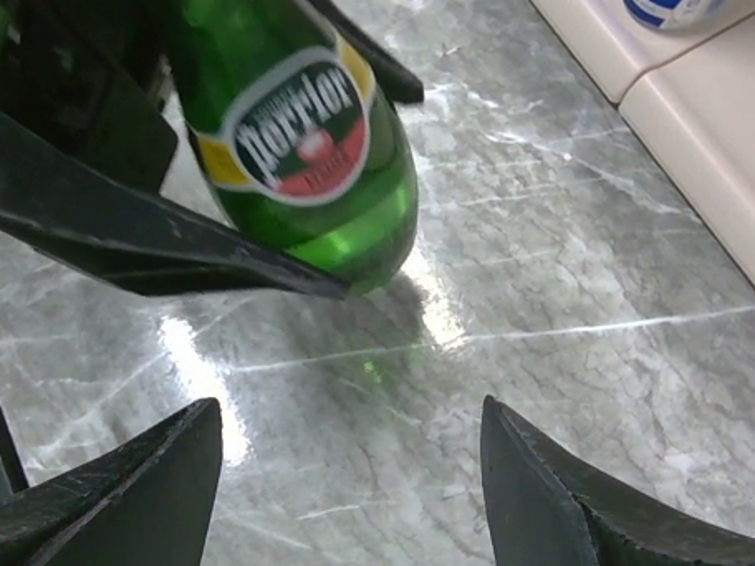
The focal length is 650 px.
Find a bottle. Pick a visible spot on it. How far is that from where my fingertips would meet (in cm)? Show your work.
Where the fingertips would meet: at (346, 416), depth ≈ 14.9 cm
Bottle: at (297, 133), depth ≈ 16.6 cm
Forward = object depth - fingertip depth = 16.6 - 14.9 = 1.7 cm
Right of the fingertips ≈ -1.3 cm
Down from the fingertips ≈ -7.0 cm
Distance = √(forward² + right² + down²) = √(1.7² + (-1.3)² + (-7.0)²) = 7.3 cm
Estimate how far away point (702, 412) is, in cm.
31.1
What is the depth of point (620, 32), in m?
0.33
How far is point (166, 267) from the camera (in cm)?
21.0
